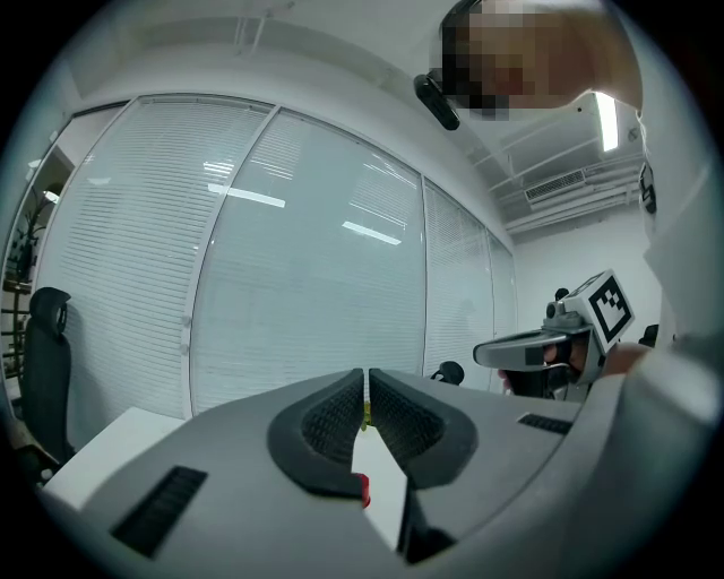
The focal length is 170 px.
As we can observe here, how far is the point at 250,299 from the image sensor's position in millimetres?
538

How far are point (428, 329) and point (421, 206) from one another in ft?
2.691

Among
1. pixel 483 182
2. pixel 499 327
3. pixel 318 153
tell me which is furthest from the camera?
pixel 483 182

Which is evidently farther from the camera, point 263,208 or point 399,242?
point 399,242

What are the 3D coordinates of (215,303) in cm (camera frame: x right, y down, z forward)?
(-50.0, 5.5, 47.2)

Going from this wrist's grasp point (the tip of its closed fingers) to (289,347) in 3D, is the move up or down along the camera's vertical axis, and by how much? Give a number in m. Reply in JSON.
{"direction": "down", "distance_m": 0.171}

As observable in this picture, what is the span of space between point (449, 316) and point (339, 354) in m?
0.780

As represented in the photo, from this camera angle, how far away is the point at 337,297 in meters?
0.709

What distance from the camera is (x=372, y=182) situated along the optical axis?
0.898 metres

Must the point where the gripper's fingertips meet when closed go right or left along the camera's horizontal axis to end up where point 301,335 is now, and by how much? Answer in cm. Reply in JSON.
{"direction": "left", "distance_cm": 24.2}

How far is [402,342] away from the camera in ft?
2.781

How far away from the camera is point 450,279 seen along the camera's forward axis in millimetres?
1121

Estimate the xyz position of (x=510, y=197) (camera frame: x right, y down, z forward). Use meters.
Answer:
(2.398, -1.467, 2.066)

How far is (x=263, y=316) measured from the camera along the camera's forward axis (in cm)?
55.3

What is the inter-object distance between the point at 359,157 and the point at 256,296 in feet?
3.101

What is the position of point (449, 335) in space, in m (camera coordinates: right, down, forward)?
(0.573, 0.319, 1.039)

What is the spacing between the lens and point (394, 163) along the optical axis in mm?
1023

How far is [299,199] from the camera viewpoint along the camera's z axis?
0.674m

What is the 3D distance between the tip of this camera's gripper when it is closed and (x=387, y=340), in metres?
0.735

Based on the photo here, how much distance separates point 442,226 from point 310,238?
98.7cm

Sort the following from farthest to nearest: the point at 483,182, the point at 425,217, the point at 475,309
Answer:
1. the point at 483,182
2. the point at 475,309
3. the point at 425,217

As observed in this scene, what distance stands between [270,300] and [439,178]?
1.590 meters

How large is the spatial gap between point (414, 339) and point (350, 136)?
50.80 inches

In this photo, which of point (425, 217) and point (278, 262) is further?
point (425, 217)

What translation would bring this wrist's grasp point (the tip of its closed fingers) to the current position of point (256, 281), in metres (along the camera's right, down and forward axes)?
(-0.392, -0.076, 0.446)

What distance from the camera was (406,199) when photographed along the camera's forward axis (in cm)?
102.0

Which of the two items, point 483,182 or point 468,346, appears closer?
point 468,346
